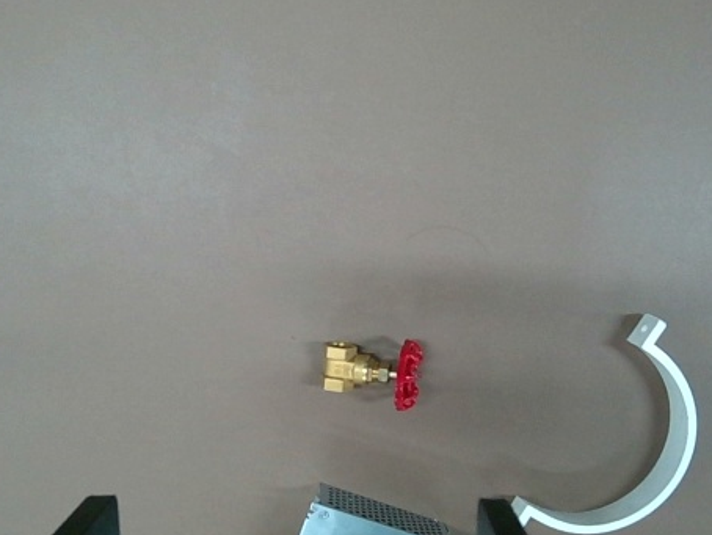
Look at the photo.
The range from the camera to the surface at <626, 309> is 478 mm.
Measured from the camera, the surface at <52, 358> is 462 mm away.
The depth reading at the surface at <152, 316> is 463 mm.
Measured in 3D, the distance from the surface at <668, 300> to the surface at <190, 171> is 382 mm.
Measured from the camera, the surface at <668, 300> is 479 mm away.
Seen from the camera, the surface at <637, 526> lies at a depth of 492 mm.
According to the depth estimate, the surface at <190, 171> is 457 mm from the camera.
